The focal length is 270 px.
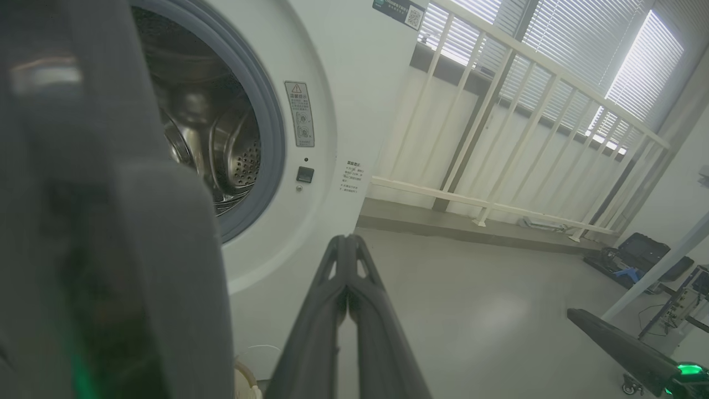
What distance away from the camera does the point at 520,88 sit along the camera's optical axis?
1.400m

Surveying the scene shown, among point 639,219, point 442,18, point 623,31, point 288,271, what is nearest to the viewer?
point 288,271

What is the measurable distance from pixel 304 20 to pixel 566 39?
1.730 m

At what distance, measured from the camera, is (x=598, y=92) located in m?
1.541

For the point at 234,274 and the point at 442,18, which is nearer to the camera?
the point at 234,274

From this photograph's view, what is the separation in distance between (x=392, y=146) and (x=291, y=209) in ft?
3.766

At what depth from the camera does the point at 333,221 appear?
420 millimetres

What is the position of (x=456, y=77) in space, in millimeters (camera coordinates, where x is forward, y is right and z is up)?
(1348, 513, 692)

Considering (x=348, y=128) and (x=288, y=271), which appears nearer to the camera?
(x=348, y=128)

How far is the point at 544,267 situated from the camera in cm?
160.7

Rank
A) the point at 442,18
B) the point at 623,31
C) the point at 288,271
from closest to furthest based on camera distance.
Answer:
the point at 288,271 < the point at 442,18 < the point at 623,31

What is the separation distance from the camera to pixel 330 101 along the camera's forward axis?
34.4cm

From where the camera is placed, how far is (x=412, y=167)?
1.543 m

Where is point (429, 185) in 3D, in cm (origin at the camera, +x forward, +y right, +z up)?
(162.3, 44.7, 17.0)

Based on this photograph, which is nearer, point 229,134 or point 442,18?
point 229,134

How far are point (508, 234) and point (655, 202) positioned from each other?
4.156ft

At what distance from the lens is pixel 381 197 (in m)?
1.681

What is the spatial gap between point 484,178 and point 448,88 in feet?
1.938

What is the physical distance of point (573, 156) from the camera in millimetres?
1689

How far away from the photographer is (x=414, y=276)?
3.746 ft

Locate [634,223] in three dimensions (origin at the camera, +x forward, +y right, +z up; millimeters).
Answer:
(2051, 2214, -70)

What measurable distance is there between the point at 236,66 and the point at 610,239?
2876 millimetres

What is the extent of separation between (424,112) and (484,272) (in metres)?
0.874
